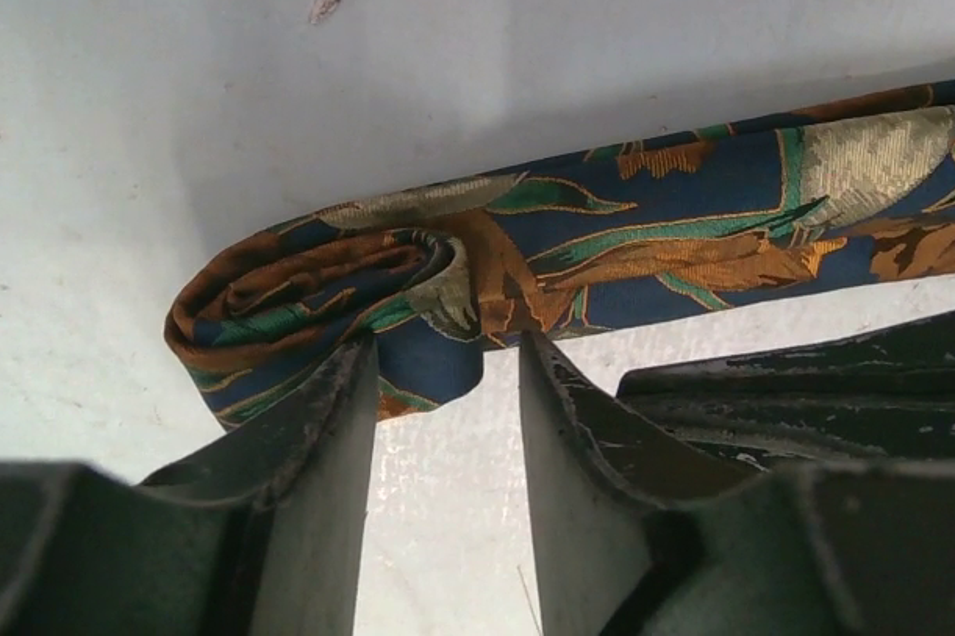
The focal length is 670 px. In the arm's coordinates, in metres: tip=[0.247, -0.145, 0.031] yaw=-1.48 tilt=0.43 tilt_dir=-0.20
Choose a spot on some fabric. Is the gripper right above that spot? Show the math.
Fabric: pixel (951, 175)
Where the gripper would land: (450, 342)
Offset right in the image: about 0.121 m
Offset up in the image: about 0.029 m
Image right, in the arm's axes = (cos(yaw), sin(yaw)) = (cos(-1.48), sin(-1.48)) = (0.091, -0.996)
Image up, in the arm's axes = (-sin(yaw), cos(yaw)) = (0.996, 0.091)
Move = offset right * image right + offset up * image up = 0.121 * (0.091, -0.996) + 0.029 * (0.996, 0.091) = (0.040, -0.118) m
New position = tip + move = (0.247, -0.145) + (0.040, -0.118) = (0.287, -0.263) m
Distance to move = sqrt(0.040^2 + (-0.118)^2) = 0.125 m
Lined up (within 0.02 m)? 0.125 >= 0.02, so no
